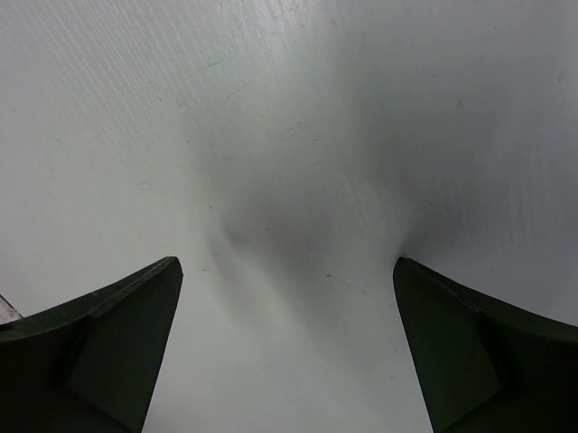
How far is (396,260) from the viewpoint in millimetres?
148

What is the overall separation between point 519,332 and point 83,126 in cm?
17.8

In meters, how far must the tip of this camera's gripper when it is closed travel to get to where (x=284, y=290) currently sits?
0.036

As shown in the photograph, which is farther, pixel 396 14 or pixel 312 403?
pixel 312 403

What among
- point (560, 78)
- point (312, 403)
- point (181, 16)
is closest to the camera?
point (560, 78)

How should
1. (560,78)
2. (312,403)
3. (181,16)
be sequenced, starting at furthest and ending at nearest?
1. (312,403)
2. (181,16)
3. (560,78)

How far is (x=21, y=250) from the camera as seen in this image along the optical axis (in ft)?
0.789

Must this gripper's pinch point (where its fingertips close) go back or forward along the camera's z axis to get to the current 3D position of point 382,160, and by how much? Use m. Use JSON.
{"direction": "back", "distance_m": 0.023}

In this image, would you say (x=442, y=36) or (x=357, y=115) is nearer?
(x=442, y=36)

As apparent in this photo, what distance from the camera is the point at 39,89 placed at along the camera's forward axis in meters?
0.157

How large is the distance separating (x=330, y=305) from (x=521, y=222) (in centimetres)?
9.1

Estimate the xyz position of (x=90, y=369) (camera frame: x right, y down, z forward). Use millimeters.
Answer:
(-46, 36, 83)

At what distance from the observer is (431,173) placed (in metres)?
0.123

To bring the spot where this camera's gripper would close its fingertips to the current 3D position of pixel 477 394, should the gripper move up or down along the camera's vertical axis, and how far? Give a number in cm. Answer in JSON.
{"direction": "down", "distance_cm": 2.2}

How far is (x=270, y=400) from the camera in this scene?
0.815ft

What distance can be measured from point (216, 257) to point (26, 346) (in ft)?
0.393

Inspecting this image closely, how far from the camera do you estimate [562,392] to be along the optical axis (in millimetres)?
58

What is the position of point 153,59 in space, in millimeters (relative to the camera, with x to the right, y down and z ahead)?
(-50, -58, 132)

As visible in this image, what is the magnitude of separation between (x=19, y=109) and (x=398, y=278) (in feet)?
0.623

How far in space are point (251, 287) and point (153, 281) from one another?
73 mm

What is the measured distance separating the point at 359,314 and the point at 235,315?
0.074 m

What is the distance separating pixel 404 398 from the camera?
19.8cm

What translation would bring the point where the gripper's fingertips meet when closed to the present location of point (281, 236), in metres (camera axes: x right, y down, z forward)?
(-0.002, -0.011, 0.012)

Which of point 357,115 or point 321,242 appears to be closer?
point 357,115

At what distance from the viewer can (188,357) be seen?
0.826 ft

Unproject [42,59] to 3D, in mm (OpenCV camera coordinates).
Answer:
(-102, -66, 148)

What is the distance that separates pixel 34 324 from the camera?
0.078 metres
